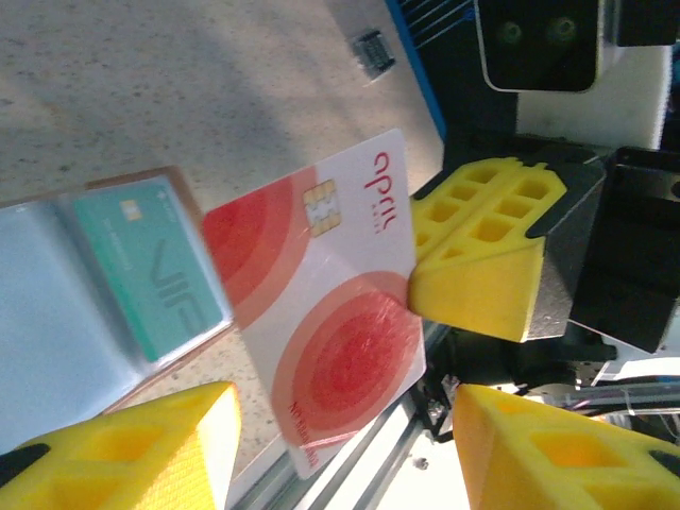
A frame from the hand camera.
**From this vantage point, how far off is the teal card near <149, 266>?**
Approx. 21.5 cm.

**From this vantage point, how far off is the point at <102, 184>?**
Approx. 21.8 cm.

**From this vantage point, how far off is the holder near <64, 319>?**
Approx. 17.9 cm.

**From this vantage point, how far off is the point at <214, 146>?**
Approx. 28.5 cm.

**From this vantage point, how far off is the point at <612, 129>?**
Approx. 15.3 cm.

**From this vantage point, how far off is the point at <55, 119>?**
Approx. 20.9 cm.

